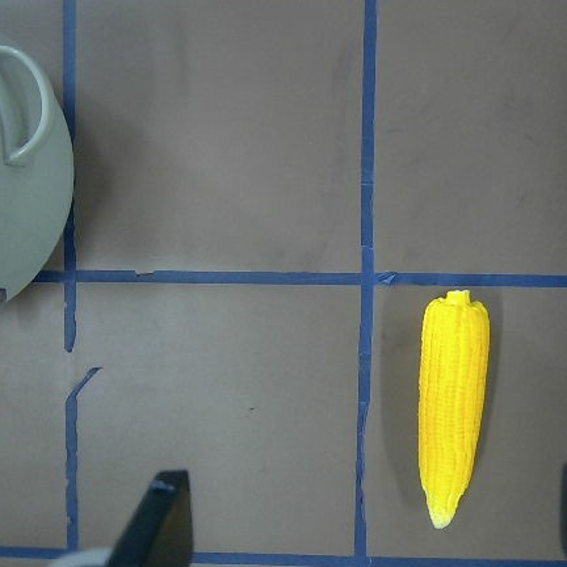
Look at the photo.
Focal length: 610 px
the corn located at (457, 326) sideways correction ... Right 8.2 cm
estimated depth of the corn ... 45.3 cm
